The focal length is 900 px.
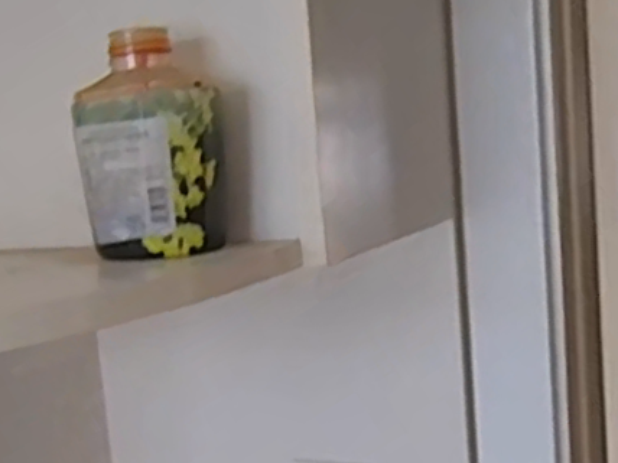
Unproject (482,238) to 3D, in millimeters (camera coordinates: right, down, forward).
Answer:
(146, 6, 767)

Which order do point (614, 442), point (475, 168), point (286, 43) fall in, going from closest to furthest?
point (614, 442) < point (286, 43) < point (475, 168)

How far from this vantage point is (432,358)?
2.564ft

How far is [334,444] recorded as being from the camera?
0.818m

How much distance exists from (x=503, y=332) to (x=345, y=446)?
0.175 m

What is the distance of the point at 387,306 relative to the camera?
2.572ft

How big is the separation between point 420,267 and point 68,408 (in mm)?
624

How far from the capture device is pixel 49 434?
1.160 meters

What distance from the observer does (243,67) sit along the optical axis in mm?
533

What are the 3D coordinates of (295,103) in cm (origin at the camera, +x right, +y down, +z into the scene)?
(-0.8, -7.4, 52.3)

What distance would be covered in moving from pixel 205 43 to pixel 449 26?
0.920ft

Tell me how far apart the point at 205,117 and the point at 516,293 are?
1.244 ft

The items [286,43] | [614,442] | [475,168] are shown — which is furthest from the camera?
[475,168]

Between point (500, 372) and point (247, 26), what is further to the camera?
point (500, 372)

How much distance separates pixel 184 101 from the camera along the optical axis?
1.573ft

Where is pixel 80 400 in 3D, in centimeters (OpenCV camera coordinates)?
(-31.0, 22.9, 119.7)

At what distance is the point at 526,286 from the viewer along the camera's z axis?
0.769m

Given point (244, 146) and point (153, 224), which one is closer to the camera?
point (153, 224)

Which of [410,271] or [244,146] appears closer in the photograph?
[244,146]

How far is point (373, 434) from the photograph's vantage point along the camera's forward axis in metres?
0.802

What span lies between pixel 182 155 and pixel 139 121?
2.9cm

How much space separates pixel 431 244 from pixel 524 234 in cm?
7.7

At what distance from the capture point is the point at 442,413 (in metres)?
0.784
